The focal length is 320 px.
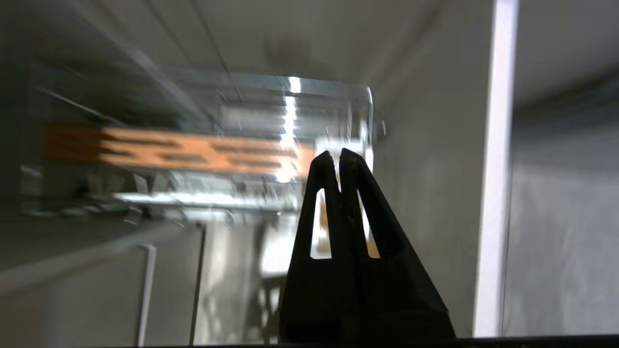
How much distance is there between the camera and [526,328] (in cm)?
100.5
